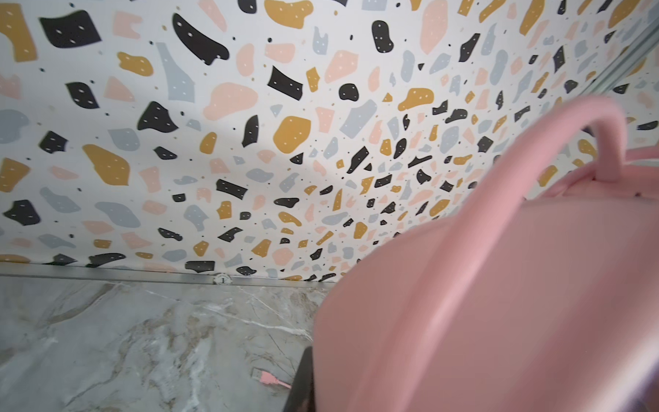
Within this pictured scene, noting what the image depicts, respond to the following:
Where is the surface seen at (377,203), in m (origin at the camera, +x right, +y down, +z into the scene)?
(0.117, -0.002, 0.605)

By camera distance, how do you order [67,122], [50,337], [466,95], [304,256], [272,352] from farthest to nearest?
[304,256] > [466,95] > [272,352] > [50,337] > [67,122]

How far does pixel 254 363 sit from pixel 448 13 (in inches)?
24.54

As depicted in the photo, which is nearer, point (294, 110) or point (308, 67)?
point (308, 67)

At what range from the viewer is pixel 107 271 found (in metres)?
0.416

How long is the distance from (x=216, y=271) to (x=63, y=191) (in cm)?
27.8

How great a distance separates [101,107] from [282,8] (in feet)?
0.783

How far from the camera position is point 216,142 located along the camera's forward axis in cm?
37.2

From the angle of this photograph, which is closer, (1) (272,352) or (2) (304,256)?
(1) (272,352)

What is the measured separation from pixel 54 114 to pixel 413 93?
1.631ft

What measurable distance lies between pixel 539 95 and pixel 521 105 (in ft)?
0.154

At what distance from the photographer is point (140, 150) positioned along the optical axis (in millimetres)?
338

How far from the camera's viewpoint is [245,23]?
302 mm

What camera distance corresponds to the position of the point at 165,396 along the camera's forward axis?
0.333 metres

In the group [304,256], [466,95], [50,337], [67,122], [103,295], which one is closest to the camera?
[67,122]

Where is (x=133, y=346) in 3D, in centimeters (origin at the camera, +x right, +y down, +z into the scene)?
(-29.0, 19.5, 35.3)

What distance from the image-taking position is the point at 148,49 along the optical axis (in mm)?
283

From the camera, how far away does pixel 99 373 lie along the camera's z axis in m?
0.312

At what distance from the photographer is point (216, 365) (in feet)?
1.297

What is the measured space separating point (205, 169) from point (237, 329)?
0.930 ft

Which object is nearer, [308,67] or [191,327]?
[308,67]

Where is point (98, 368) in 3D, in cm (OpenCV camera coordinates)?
(-30.8, 20.2, 31.6)

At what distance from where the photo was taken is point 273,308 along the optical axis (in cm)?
54.1
